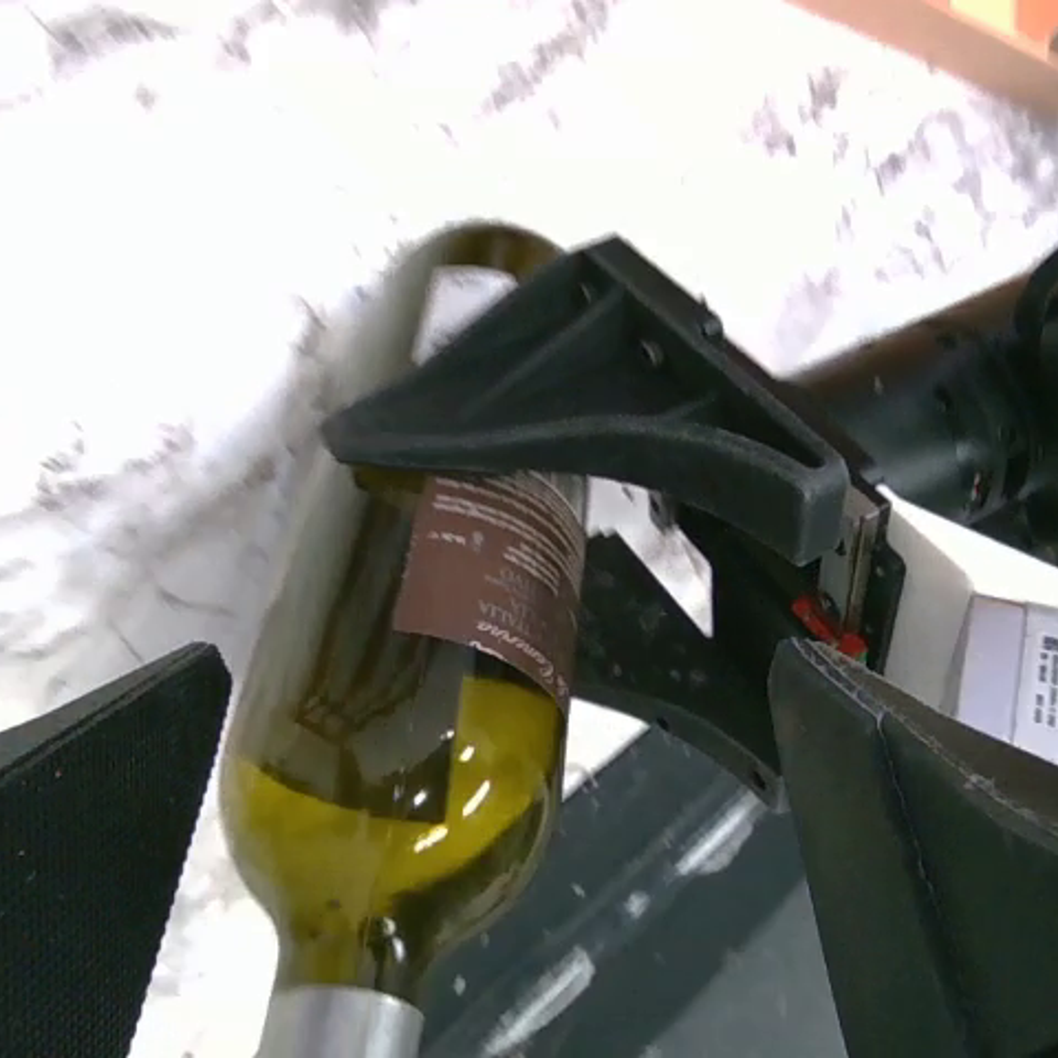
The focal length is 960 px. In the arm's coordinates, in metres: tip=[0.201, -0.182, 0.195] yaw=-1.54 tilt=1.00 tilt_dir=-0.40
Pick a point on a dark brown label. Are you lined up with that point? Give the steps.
Dark brown label: pixel (497, 530)
Where the gripper would land, going straight down: (202, 598)
Gap right in the picture ≈ 0.032 m
Gap up in the picture ≈ 0.021 m
Picture right, in the arm's axes = (cos(yaw), sin(yaw)) = (cos(-1.54), sin(-1.54)) = (0.031, -1.000)
Picture up, in the arm's axes = (-sin(yaw), cos(yaw)) = (1.000, 0.031)
Move = gap right * picture right + gap up * picture up = 0.032 * (0.031, -1.000) + 0.021 * (1.000, 0.031) = (0.022, -0.031) m
Goal = tip + move = (0.201, -0.182) + (0.022, -0.031) = (0.223, -0.213) m
Length of the move = sqrt(0.022^2 + (-0.031)^2) = 0.038 m
Lined up (within 0.02 m)? 0.038 >= 0.02, so no
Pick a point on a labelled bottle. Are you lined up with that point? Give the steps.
Labelled bottle: pixel (393, 750)
Where the gripper would land, going straight down: (202, 598)
Gap right in the picture ≈ -0.001 m
Gap up in the picture ≈ -0.021 m
Picture right, in the arm's axes = (cos(yaw), sin(yaw)) = (cos(-1.54), sin(-1.54)) = (0.031, -1.000)
Picture up, in the arm's axes = (-sin(yaw), cos(yaw)) = (1.000, 0.031)
Move = gap right * picture right + gap up * picture up = -0.001 * (0.031, -1.000) + (-0.021) * (1.000, 0.031) = (-0.021, 0.000) m
Goal = tip + move = (0.201, -0.182) + (-0.021, 0.000) = (0.180, -0.182) m
Length of the move = sqrt((-0.021)^2 + 0.000^2) = 0.021 m
Lined up (within 0.02 m)? 0.021 >= 0.02, so no
